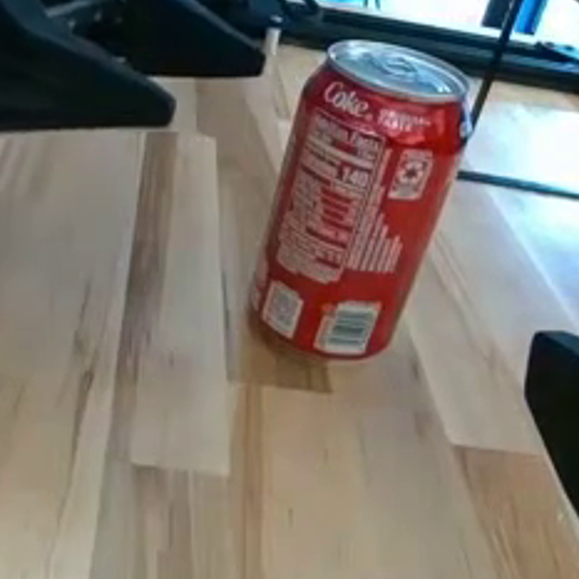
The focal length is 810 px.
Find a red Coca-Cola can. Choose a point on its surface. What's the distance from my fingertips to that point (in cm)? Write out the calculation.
Where the fingertips would meet: at (250, 358), depth ≈ 10.9 cm
Red Coca-Cola can: at (381, 135), depth ≈ 28.5 cm
Forward = object depth - fingertip depth = 28.5 - 10.9 = 17.6 cm
Right of the fingertips ≈ 6.3 cm
Down from the fingertips ≈ -4.9 cm
Straight-line distance = sqrt(forward^2 + right^2 + down^2) = sqrt(17.6^2 + 6.3^2 + (-4.9)^2) = 19.3 cm
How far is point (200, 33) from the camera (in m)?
0.364
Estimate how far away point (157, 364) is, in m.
0.327
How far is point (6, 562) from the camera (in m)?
0.239
